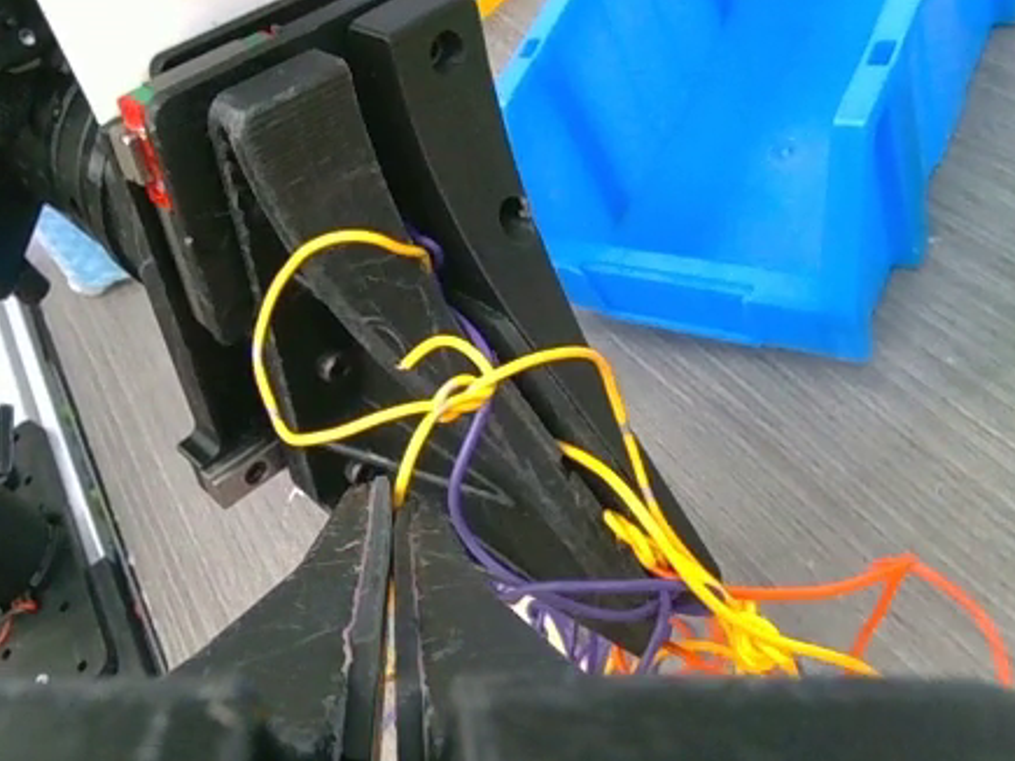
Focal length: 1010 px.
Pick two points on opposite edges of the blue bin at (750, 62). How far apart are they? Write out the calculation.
Physical size ≈ 17.3 cm
Opposite edges: (539, 20), (960, 104)
Size in the image = √((960 − 539)² + (104 − 20)²) = 429 px
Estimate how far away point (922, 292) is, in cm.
39.8
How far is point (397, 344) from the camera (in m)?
0.174
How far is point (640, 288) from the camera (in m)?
0.407
